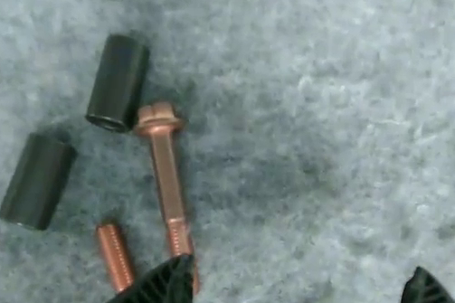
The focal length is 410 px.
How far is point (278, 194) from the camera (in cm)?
16.4
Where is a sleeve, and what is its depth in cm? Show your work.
Position in the image: (119, 81)
Endpoints: (107, 129), (131, 36)
Size in pixels = sqrt((131 - 107)^2 + (129 - 36)^2) = 96 px
Actual size ≈ 3.7 cm
Distance = focal length * actual size / size in pixels = 410 * 3.7 / 96 = 15.8 cm
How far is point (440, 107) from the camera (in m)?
0.171
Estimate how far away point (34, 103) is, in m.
0.165
